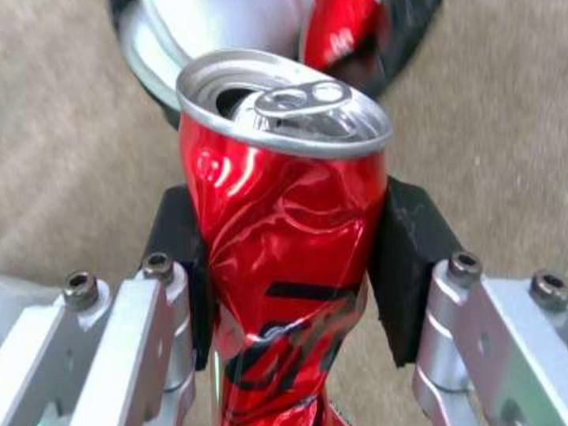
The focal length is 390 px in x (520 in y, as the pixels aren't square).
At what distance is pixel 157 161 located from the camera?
44.7cm

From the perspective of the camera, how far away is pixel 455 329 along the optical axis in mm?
86

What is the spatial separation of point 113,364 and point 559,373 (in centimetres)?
7.1

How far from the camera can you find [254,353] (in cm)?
10.3

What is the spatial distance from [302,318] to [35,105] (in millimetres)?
486

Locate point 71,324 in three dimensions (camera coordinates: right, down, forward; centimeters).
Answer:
(-4.2, 1.6, 7.4)

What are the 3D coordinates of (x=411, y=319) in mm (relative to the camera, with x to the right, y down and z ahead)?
(31, 19, 97)

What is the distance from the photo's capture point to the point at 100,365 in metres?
0.062

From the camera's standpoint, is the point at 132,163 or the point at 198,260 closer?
the point at 198,260

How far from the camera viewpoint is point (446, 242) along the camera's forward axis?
0.316 ft

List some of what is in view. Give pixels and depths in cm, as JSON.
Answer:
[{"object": "crushed red can", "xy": [284, 220], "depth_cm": 9.3}]

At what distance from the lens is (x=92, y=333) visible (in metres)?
0.078

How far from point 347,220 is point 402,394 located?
378 millimetres

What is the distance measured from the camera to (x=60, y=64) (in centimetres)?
45.6

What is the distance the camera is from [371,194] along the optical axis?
0.101 m

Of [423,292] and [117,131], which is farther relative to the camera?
[117,131]

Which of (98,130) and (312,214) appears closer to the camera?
(312,214)

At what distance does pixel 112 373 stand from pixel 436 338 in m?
0.068
